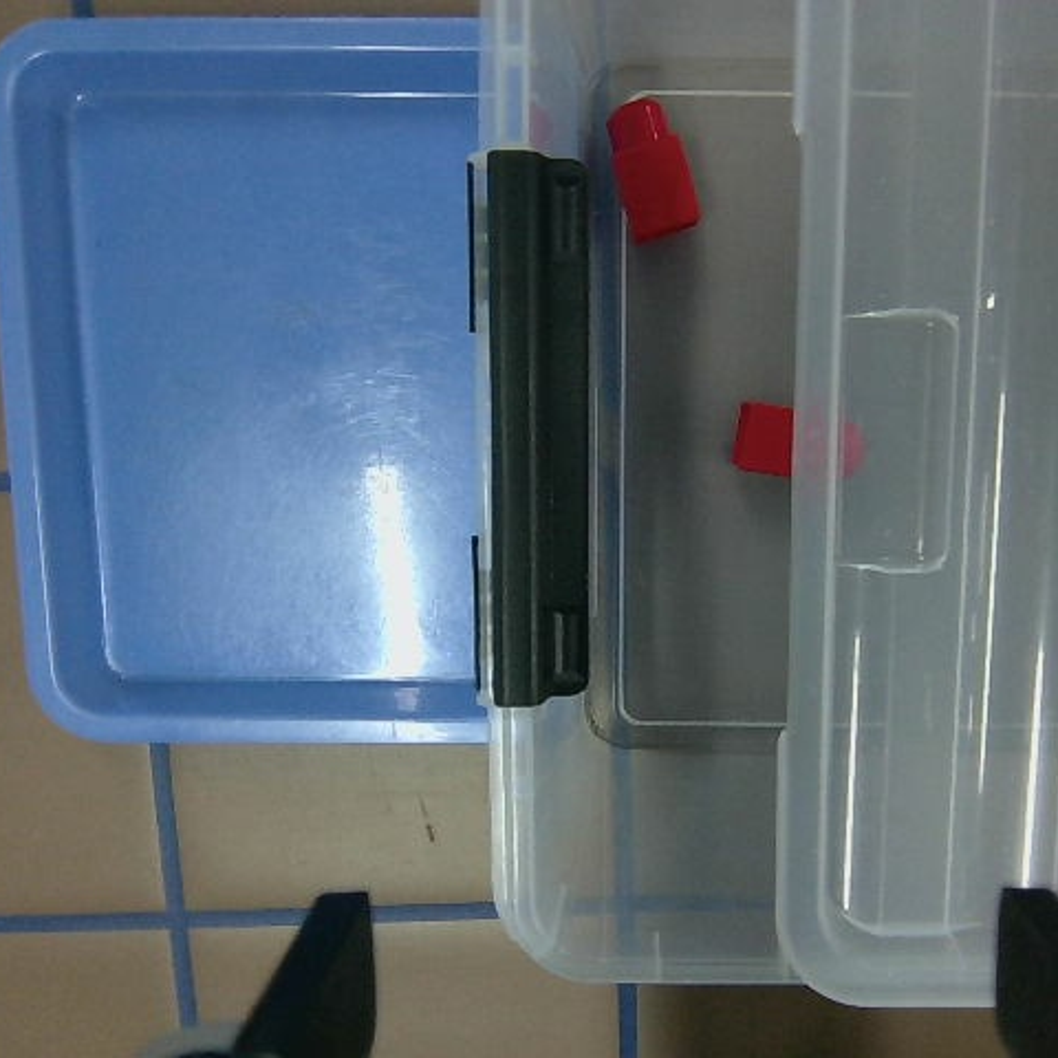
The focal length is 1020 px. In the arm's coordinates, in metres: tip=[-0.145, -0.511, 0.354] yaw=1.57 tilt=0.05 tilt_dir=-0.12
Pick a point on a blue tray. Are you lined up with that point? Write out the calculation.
Blue tray: pixel (234, 397)
Going straight down, the gripper lands at: (640, 542)
Gap right in the picture ≈ -0.198 m
Gap up in the picture ≈ 0.073 m
Picture right, in the arm's axes = (cos(yaw), sin(yaw)) = (cos(1.57), sin(1.57)) = (0.001, 1.000)
Picture up, in the arm's axes = (-sin(yaw), cos(yaw)) = (-1.000, 0.001)
Move = gap right * picture right + gap up * picture up = -0.198 * (0.001, 1.000) + 0.073 * (-1.000, 0.001) = (-0.073, -0.198) m
Target = tip + move = (-0.145, -0.511) + (-0.073, -0.198) = (-0.218, -0.709) m
Length of the move = sqrt((-0.073)^2 + (-0.198)^2) = 0.211 m
Lined up (within 0.02 m)? 0.211 >= 0.02, so no
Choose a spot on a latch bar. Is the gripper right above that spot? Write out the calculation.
Latch bar: pixel (534, 419)
Going straight down, the gripper lands at: (640, 542)
Gap right in the picture ≈ -0.038 m
Gap up in the picture ≈ 0.068 m
Picture right, in the arm's axes = (cos(yaw), sin(yaw)) = (cos(1.57), sin(1.57)) = (0.001, 1.000)
Picture up, in the arm's axes = (-sin(yaw), cos(yaw)) = (-1.000, 0.001)
Move = gap right * picture right + gap up * picture up = -0.038 * (0.001, 1.000) + 0.068 * (-1.000, 0.001) = (-0.068, -0.038) m
Target = tip + move = (-0.145, -0.511) + (-0.068, -0.038) = (-0.213, -0.549) m
Length of the move = sqrt((-0.068)^2 + (-0.038)^2) = 0.078 m
Lined up (within 0.02 m)? 0.078 >= 0.02, so no
